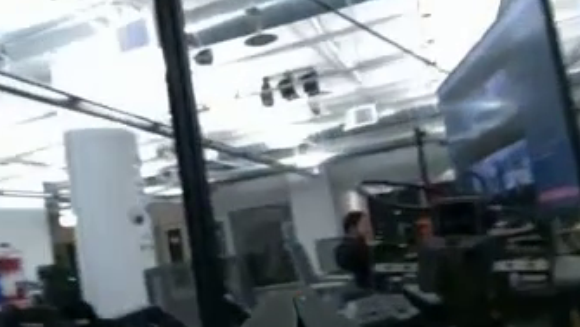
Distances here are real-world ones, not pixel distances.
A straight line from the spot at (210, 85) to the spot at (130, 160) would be 1.2 m long.
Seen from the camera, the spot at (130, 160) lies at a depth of 4.4 m.
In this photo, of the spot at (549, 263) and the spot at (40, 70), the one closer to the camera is the spot at (549, 263).
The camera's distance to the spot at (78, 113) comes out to 4.9 m.
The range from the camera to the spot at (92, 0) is 3.9 m.
